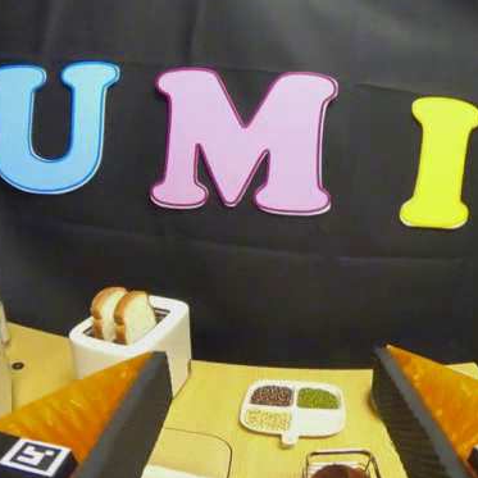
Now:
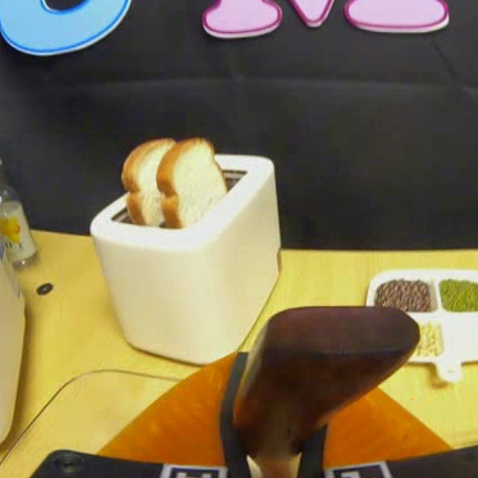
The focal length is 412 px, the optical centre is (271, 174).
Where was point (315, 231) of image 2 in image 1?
[217, 349]
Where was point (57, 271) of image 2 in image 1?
[26, 354]
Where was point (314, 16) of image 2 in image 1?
[230, 199]
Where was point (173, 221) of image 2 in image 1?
[121, 339]
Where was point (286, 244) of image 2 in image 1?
[195, 357]
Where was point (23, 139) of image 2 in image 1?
[5, 251]
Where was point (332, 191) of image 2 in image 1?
[231, 323]
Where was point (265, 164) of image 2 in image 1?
[183, 306]
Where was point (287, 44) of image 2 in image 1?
[209, 216]
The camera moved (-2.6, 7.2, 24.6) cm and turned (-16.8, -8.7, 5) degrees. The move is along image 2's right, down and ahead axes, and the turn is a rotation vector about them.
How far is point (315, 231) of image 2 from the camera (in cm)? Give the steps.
Same point in image 1: (217, 349)
Lens distortion: too large to triangulate
Depth ≈ 66.1 cm
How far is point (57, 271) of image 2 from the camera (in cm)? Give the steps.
Same point in image 1: (26, 354)
Lens distortion: too large to triangulate
Depth ≈ 53.5 cm
